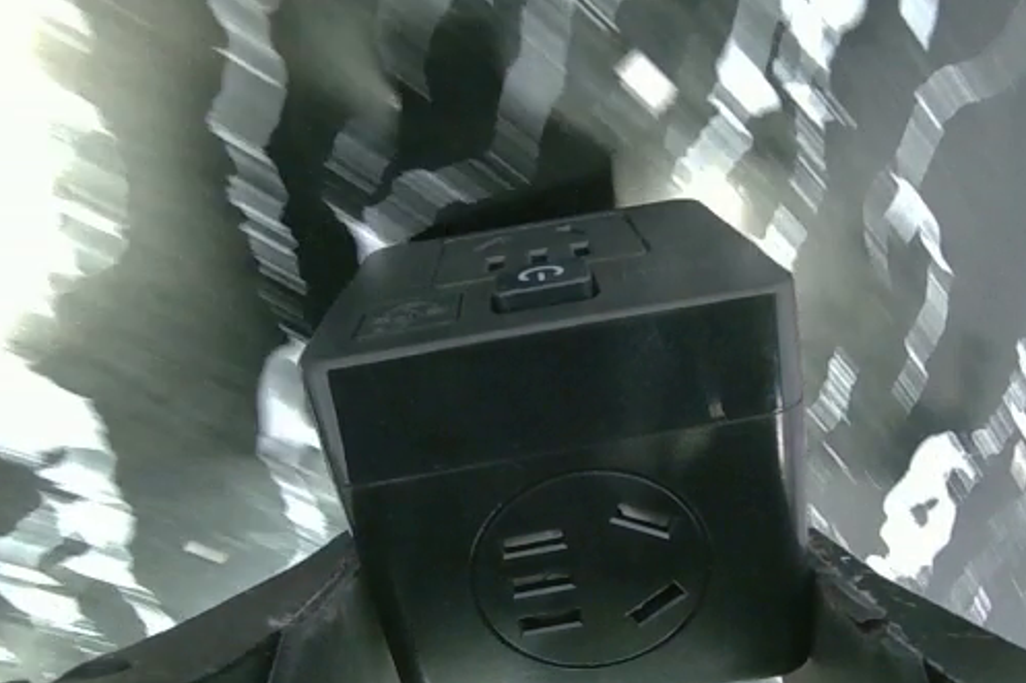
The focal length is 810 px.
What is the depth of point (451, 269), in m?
0.122
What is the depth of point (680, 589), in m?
0.111
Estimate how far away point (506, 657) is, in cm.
11.2
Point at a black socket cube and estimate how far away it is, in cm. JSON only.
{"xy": [556, 405], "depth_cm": 9.9}
